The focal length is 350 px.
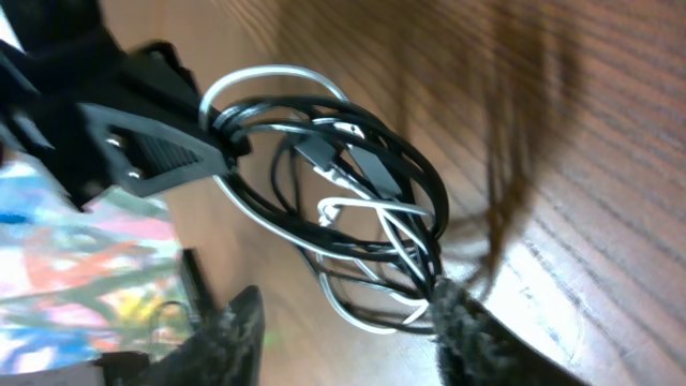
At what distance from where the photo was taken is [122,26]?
25.85 inches

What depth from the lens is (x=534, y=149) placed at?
0.530 ft

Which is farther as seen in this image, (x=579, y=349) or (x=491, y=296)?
(x=491, y=296)

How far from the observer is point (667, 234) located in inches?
5.04

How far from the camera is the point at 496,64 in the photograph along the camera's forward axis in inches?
6.78

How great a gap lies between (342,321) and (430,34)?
0.22m

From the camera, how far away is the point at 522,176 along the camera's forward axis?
0.547 ft

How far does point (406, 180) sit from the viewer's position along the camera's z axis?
15.0cm

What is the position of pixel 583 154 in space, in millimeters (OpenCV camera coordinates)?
(104, -15, 147)

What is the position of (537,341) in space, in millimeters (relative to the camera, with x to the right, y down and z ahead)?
(96, 73, 167)

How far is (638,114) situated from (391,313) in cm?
17.8

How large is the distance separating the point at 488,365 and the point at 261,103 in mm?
128

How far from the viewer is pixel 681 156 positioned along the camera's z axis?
124 mm

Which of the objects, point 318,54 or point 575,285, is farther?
point 318,54

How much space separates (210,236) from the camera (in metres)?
0.53

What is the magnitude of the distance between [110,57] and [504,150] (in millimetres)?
212

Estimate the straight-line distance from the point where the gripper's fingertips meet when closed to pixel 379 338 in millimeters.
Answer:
178

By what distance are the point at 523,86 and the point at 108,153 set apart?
0.684ft

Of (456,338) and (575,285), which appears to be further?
(575,285)

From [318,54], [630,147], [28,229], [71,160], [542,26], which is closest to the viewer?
[630,147]

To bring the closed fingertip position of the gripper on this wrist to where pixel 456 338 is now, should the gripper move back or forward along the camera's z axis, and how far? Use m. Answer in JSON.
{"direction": "back", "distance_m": 0.021}

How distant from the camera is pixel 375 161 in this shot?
0.14m

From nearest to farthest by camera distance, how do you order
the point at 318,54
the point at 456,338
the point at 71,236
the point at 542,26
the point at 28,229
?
the point at 456,338
the point at 542,26
the point at 318,54
the point at 28,229
the point at 71,236

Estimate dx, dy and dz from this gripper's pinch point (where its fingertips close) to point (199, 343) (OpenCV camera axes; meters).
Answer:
(-0.028, -0.005, -0.026)

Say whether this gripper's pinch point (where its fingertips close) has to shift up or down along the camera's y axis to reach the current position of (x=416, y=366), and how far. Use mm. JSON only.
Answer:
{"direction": "down", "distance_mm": 81}

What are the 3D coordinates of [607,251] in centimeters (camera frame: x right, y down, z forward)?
(11.1, 2.5, 14.2)

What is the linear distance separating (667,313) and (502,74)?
0.391 feet
